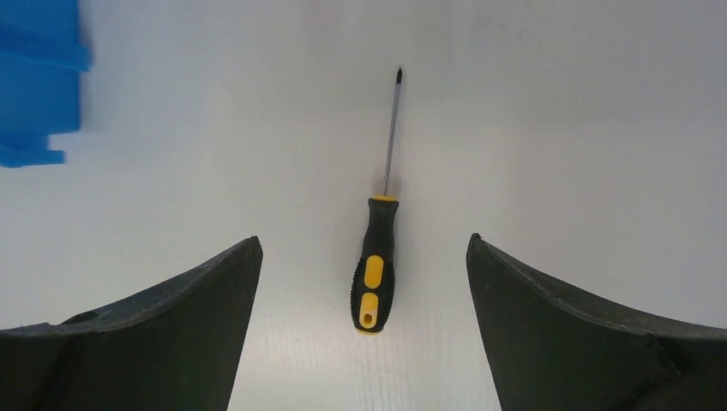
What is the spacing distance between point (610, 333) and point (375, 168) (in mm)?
172

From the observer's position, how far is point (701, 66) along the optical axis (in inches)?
7.58

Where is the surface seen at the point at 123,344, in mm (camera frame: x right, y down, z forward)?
(-43, 25, 64)

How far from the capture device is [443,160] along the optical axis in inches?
8.59

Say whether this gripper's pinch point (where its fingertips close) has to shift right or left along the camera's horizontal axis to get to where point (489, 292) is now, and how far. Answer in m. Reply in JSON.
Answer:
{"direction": "right", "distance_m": 0.042}

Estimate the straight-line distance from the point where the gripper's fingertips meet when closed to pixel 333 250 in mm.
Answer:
90

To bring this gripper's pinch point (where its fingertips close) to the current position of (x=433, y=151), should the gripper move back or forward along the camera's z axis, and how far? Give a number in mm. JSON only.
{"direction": "forward", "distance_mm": 69}

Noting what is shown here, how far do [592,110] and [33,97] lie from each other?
31.9 cm

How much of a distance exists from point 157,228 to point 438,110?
0.663 feet

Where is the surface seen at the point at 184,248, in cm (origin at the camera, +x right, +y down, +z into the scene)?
(-12.5, 3.0, 25.2)

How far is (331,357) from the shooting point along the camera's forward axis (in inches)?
9.86

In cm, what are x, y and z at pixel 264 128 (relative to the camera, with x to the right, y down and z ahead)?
(-6.4, -4.8, 23.0)

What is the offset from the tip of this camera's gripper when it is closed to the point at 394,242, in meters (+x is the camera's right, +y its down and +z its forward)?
(0.019, 0.006, 0.081)

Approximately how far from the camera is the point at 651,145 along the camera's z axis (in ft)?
0.663

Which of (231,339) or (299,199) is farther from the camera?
(299,199)

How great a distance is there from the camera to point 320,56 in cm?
21.8

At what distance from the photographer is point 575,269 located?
218 mm

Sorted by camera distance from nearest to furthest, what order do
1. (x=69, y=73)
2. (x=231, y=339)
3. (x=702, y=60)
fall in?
1. (x=231, y=339)
2. (x=702, y=60)
3. (x=69, y=73)

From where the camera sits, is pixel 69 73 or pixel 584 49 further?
pixel 69 73

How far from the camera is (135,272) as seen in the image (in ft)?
0.856

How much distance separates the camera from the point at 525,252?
22.1 cm

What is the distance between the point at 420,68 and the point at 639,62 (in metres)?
0.117

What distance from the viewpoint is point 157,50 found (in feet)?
0.759

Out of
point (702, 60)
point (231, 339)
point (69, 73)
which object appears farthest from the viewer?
point (69, 73)

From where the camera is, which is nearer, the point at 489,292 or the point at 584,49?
the point at 489,292

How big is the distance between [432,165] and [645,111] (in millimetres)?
118

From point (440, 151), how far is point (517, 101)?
51 millimetres
